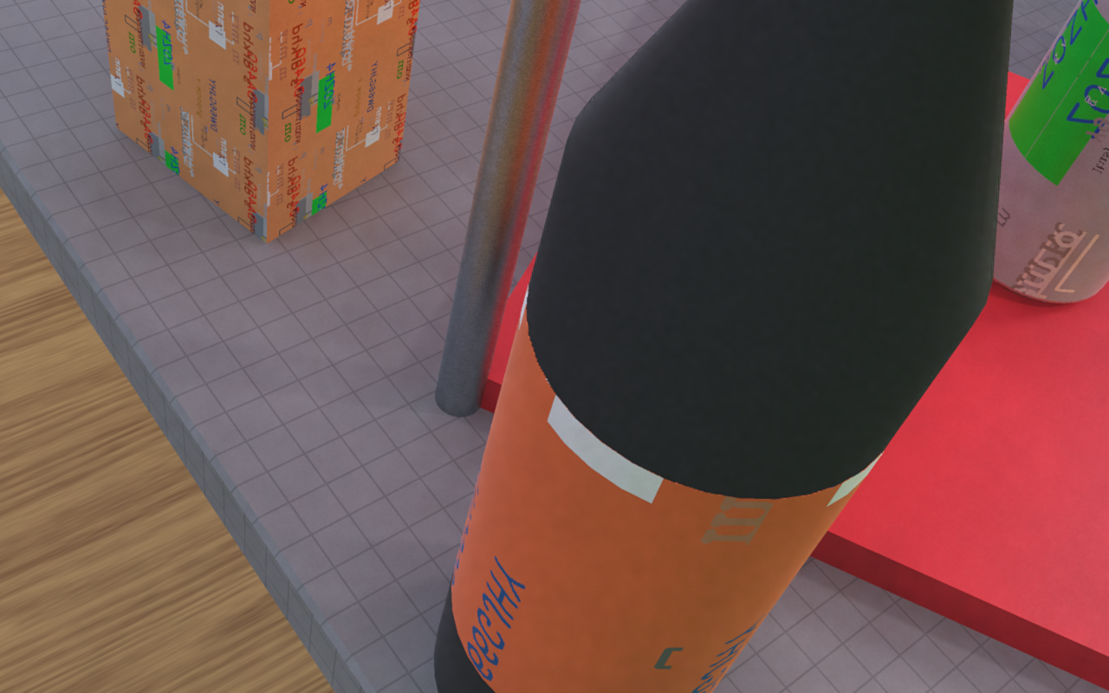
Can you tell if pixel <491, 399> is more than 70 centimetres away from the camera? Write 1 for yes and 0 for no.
0
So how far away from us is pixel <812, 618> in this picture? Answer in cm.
Approx. 36.7 centimetres
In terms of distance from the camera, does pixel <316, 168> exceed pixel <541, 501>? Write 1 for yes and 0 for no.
1
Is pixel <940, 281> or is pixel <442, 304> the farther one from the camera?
Pixel <442, 304>
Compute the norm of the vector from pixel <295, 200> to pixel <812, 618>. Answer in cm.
Approx. 22.6 centimetres
